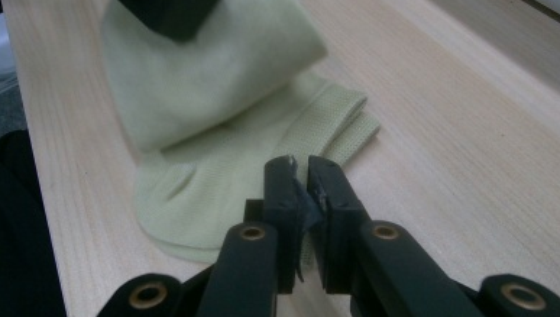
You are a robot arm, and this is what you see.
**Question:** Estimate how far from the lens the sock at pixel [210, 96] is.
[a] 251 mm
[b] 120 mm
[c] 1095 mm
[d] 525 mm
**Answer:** [b]

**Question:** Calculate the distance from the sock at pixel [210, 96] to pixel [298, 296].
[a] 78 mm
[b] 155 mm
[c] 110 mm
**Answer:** [a]

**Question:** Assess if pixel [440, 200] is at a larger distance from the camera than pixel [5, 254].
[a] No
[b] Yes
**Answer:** [a]

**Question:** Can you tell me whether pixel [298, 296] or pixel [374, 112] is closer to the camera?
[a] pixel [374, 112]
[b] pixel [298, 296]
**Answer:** [b]

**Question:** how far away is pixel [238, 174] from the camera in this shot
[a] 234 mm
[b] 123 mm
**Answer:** [b]

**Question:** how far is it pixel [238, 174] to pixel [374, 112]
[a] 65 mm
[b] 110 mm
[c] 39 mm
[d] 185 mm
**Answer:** [a]

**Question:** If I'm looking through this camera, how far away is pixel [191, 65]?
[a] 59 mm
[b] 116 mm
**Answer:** [b]

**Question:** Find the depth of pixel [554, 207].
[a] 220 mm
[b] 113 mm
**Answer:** [b]

